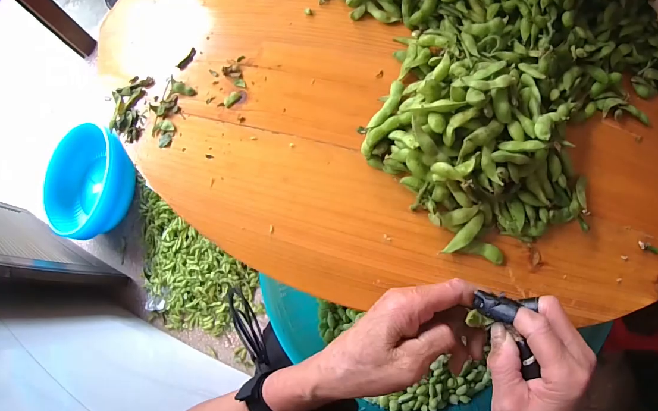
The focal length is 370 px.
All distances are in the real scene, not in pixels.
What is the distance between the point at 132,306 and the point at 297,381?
1.15 m

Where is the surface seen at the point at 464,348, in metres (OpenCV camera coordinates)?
(0.101, 0.111, 0.251)

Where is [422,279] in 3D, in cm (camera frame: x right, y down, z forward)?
(7.9, 6.4, 30.2)

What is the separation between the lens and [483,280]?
0.950 feet

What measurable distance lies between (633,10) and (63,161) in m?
1.55

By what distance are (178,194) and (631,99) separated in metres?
0.50

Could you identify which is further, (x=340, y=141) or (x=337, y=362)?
(x=340, y=141)

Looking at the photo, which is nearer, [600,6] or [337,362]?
[337,362]

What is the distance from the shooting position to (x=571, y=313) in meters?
0.27

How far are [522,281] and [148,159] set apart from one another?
0.40 m

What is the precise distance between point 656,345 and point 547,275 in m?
0.87

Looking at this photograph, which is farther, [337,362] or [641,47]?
[641,47]

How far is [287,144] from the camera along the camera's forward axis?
0.34 metres

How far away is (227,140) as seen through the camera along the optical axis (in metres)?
0.36

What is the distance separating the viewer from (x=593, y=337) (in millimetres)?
304

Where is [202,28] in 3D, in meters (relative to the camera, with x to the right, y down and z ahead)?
(-0.164, -0.217, 0.398)

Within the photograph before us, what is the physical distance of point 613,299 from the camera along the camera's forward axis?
262 millimetres

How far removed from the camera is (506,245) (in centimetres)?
29.1

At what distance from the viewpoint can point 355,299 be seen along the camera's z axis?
305mm

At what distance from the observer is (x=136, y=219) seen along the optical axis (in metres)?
1.19

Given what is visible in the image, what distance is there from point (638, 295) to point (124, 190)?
131.1cm
